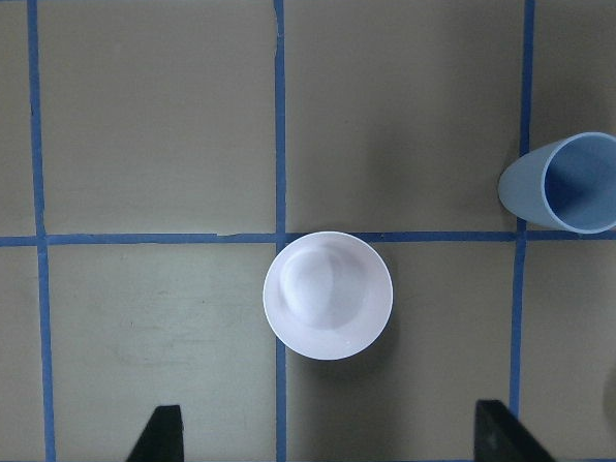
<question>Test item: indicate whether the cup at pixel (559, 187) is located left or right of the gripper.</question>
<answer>right</answer>
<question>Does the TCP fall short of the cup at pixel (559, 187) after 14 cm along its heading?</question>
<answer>yes</answer>
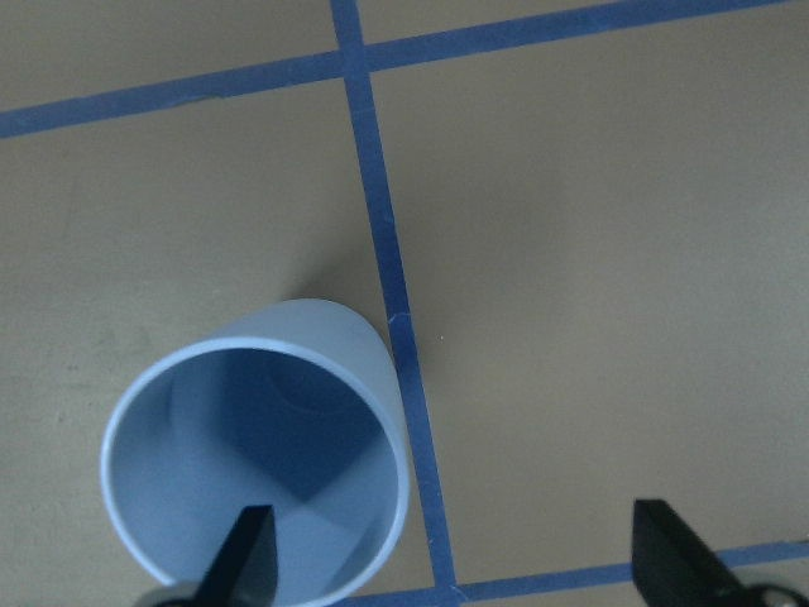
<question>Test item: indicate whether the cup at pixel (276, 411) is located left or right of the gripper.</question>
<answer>left</answer>
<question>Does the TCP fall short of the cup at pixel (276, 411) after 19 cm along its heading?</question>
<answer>no</answer>
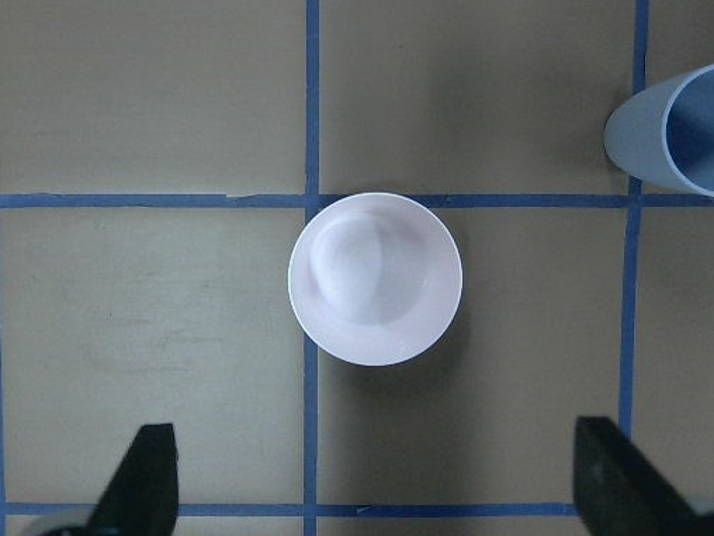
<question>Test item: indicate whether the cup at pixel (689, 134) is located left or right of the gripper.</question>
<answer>right</answer>
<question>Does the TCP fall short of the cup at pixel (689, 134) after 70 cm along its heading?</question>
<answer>no</answer>
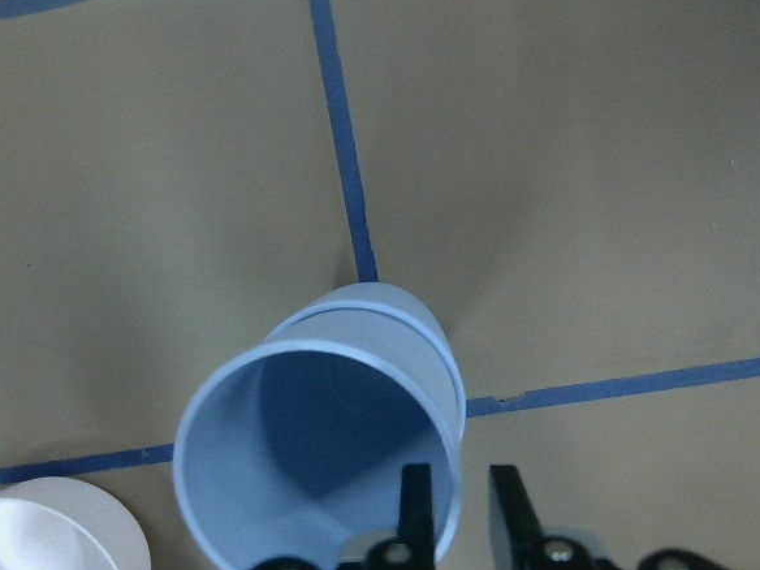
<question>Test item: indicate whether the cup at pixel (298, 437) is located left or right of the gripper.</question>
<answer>left</answer>
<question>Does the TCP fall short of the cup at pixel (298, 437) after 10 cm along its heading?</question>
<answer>no</answer>
